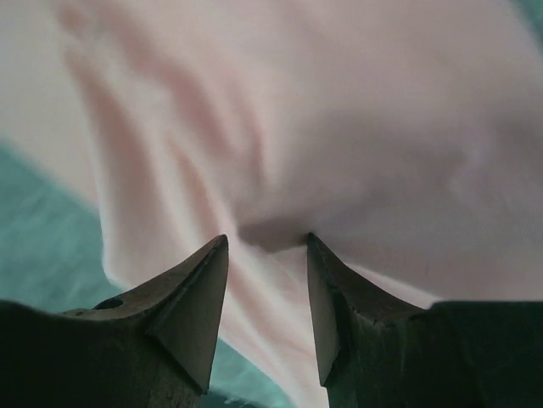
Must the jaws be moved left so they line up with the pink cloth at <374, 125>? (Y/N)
N
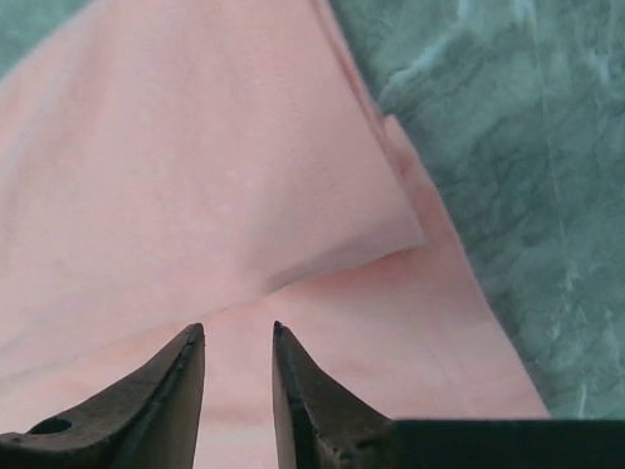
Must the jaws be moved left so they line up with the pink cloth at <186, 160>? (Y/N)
Y
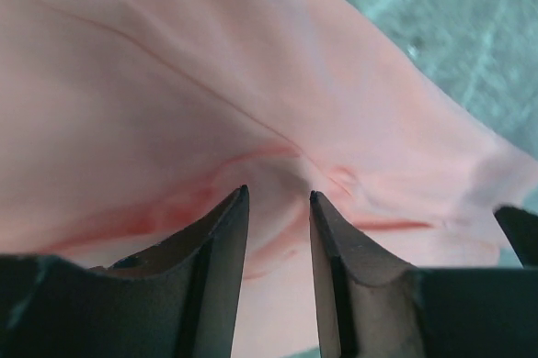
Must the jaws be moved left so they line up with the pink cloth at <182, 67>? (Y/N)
Y
